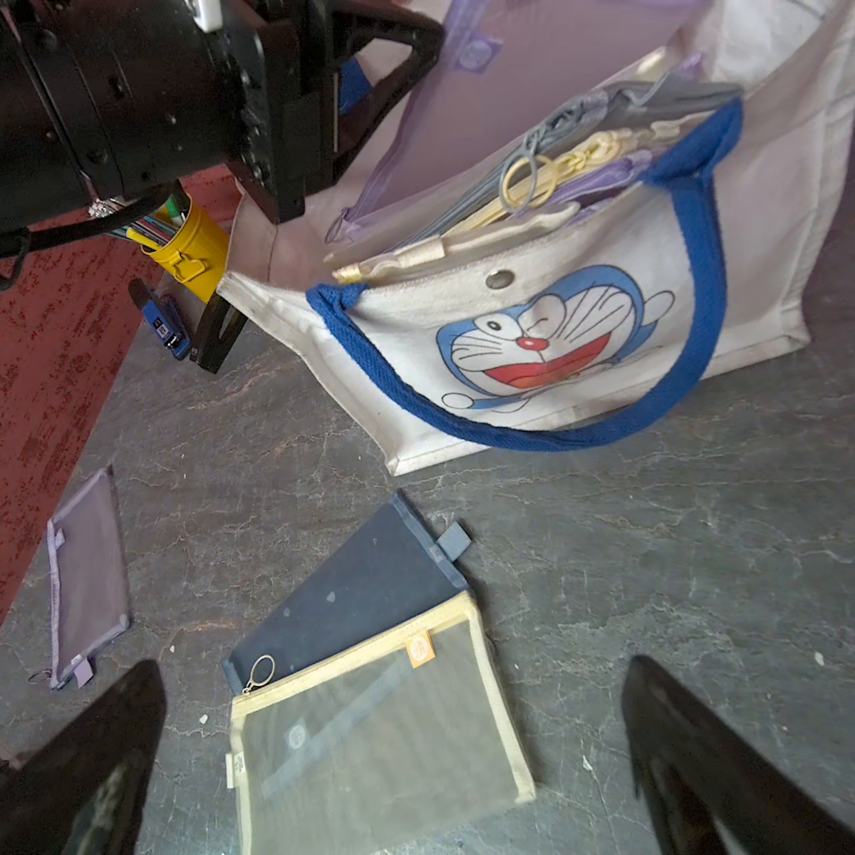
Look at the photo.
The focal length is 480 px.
### Sideways and up-down adjustment to point the claw at the bag seen at column 670, row 313? Use a full sentence.
In the wrist camera view, aligning the jaws with the bag seen at column 670, row 313 takes a move of 16.0 cm right and 1.6 cm up.

### What is the remaining forward travel for the fingers to reach the bag seen at column 670, row 313? Use a full sentence.
For the fingertips to be even with the bag seen at column 670, row 313, the arm must advance 20.6 cm.

